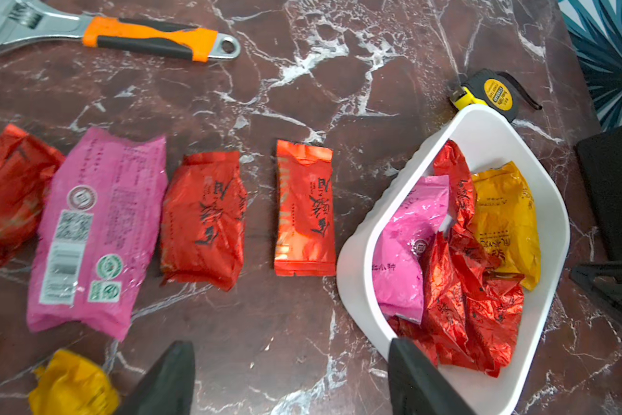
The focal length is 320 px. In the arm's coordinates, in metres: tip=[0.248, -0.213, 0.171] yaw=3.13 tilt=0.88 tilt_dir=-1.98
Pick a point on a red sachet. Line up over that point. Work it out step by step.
Red sachet: pixel (203, 225)
Spot straight below the gripper: (196, 314)
Gap right in the image ~ -0.007 m (as if seen from straight overhead; perspective puts the point's pixel right of the landing spot)
Gap up in the image ~ 0.054 m
Image right, in the arm's axes = (cos(yaw), sin(yaw)) = (cos(3.13), sin(3.13)) = (-1.000, 0.012)
Image up, in the arm's axes = (-sin(yaw), cos(yaw)) = (-0.012, -1.000)
Move = gap right * image right + gap up * image up = -0.007 * (-1.000, 0.012) + 0.054 * (-0.012, -1.000) = (0.006, -0.054) m
New position = tip + move = (0.248, -0.213) + (0.006, -0.054) = (0.254, -0.267) m
Length of the move = sqrt(0.006**2 + (-0.054)**2) = 0.054 m
Lined up before the move (within 0.02 m)? 0.054 >= 0.02, so no
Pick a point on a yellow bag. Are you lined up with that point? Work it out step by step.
Yellow bag: pixel (75, 397)
Spot straight below the gripper: (196, 314)
Gap right in the image ~ -0.065 m
Gap up in the image ~ -0.031 m
Image right, in the arm's axes = (cos(yaw), sin(yaw)) = (cos(3.13), sin(3.13)) = (-1.000, 0.012)
Image up, in the arm's axes = (-sin(yaw), cos(yaw)) = (-0.012, -1.000)
Move = gap right * image right + gap up * image up = -0.065 * (-1.000, 0.012) + (-0.031) * (-0.012, -1.000) = (0.065, 0.030) m
New position = tip + move = (0.248, -0.213) + (0.065, 0.030) = (0.313, -0.183) m
Length of the move = sqrt(0.065**2 + 0.030**2) = 0.072 m
Lined up (within 0.02 m)? 0.072 >= 0.02, so no
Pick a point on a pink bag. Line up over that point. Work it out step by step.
Pink bag: pixel (100, 220)
Spot straight below the gripper: (196, 314)
Gap right in the image ~ -0.068 m
Gap up in the image ~ 0.055 m
Image right, in the arm's axes = (cos(yaw), sin(yaw)) = (cos(3.13), sin(3.13)) = (-1.000, 0.012)
Image up, in the arm's axes = (-sin(yaw), cos(yaw)) = (-0.012, -1.000)
Move = gap right * image right + gap up * image up = -0.068 * (-1.000, 0.012) + 0.055 * (-0.012, -1.000) = (0.067, -0.056) m
New position = tip + move = (0.248, -0.213) + (0.067, -0.056) = (0.315, -0.269) m
Length of the move = sqrt(0.067**2 + (-0.056)**2) = 0.087 m
Lined up before the move (within 0.02 m)? 0.087 >= 0.02, so no
